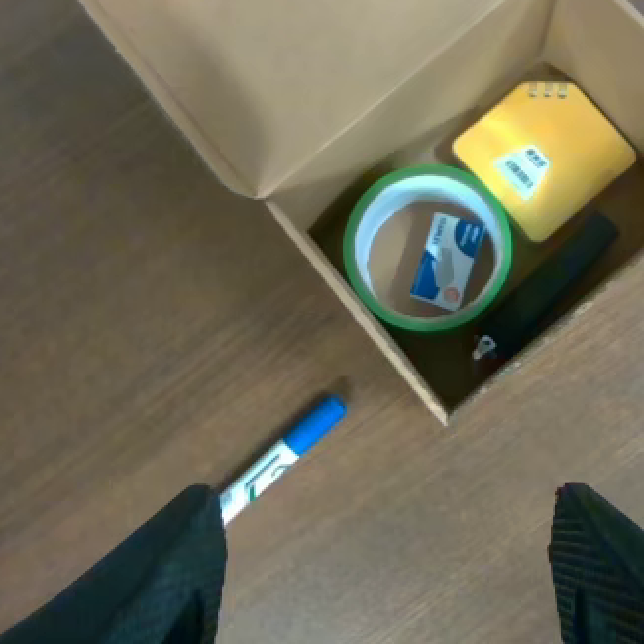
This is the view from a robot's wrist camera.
Input: Want the green tape roll farther from the image centre? Push it from which side, left or right?
Output: left
Input: Within the frame, could more equal-width items be lined up side by side to the right of the green tape roll than to its left?
Output: no
